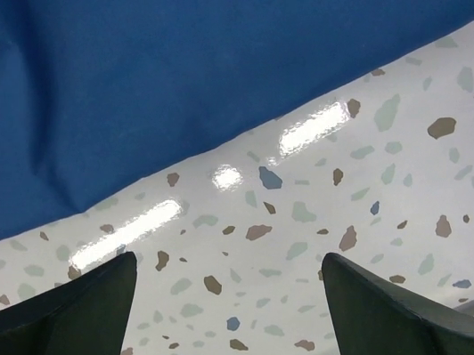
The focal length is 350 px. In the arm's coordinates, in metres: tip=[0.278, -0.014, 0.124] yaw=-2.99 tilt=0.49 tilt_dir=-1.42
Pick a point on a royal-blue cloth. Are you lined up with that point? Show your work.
Royal-blue cloth: at (71, 98)
Where the gripper would land: (231, 184)
Gap right in the image ≈ -0.101 m
Gap up in the image ≈ 0.061 m
Image right, in the arm's axes = (cos(yaw), sin(yaw)) = (cos(-2.99), sin(-2.99)) = (-0.989, -0.151)
Image up, in the arm's axes = (-sin(yaw), cos(yaw)) = (0.151, -0.989)
Move = gap right × image right + gap up × image up = -0.101 × (-0.989, -0.151) + 0.061 × (0.151, -0.989) = (0.109, -0.045) m
New position = tip + move = (0.278, -0.014) + (0.109, -0.045) = (0.387, -0.059) m
Distance to move = √(0.109² + (-0.045)²) = 0.118 m
Lined up (within 0.02 m)? 0.118 ≥ 0.02, so no
